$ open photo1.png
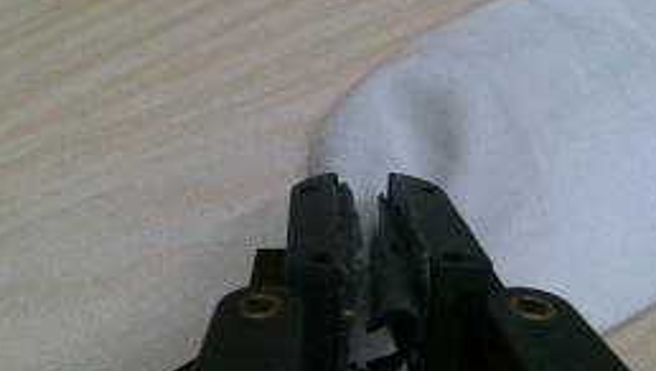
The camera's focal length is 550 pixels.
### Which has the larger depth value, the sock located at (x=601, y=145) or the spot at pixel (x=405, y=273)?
sock located at (x=601, y=145)

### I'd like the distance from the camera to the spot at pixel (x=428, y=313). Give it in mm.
74

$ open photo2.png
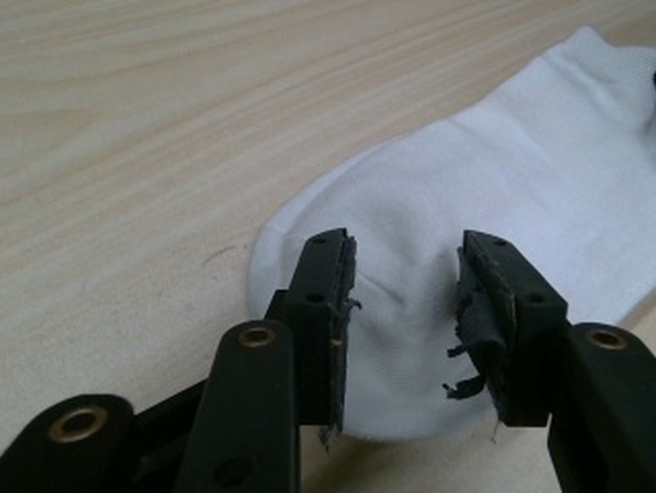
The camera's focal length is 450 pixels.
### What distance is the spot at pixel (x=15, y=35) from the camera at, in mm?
147

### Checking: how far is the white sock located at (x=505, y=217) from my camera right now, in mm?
124

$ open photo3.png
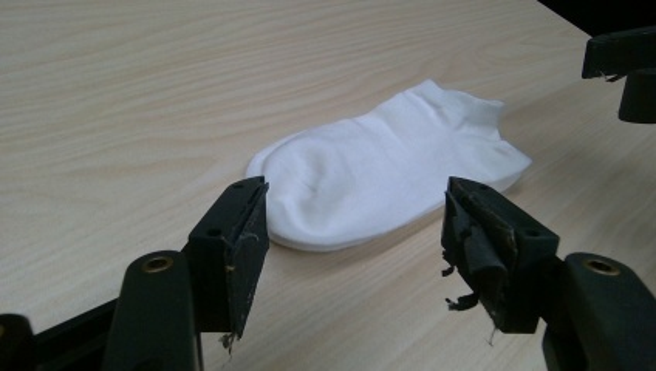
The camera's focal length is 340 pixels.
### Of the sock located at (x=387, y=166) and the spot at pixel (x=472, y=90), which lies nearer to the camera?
sock located at (x=387, y=166)

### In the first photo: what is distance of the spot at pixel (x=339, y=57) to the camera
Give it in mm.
136

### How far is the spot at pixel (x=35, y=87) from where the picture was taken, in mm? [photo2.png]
138

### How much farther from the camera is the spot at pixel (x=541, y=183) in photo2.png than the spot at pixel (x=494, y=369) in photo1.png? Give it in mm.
74

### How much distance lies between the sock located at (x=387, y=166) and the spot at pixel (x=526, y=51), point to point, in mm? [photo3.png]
278

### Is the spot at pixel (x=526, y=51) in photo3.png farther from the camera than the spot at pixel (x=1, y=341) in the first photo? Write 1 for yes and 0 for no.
1

